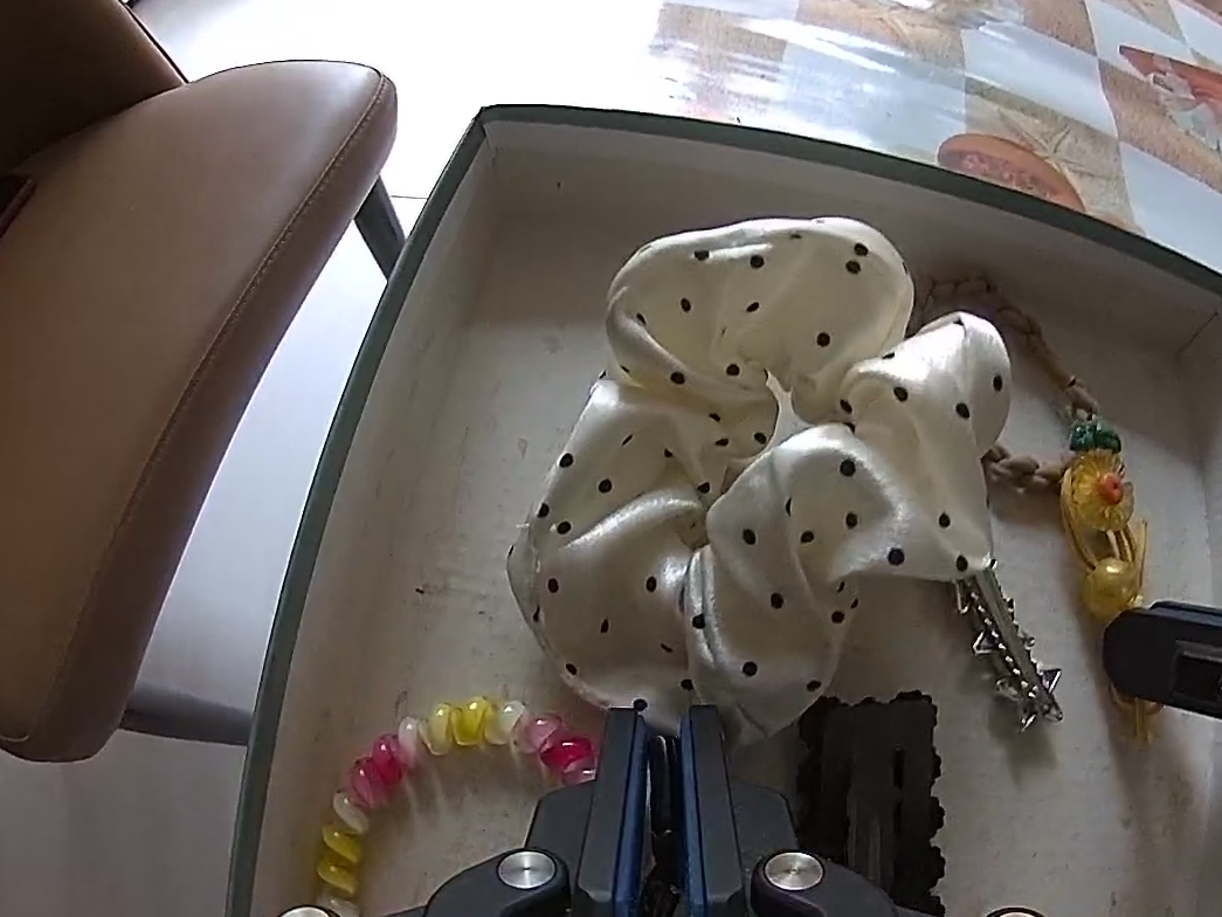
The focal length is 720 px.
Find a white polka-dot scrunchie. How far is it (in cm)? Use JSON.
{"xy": [694, 553], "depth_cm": 11.9}
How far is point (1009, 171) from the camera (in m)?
0.193
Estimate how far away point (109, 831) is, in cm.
61.6
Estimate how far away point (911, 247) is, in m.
0.161
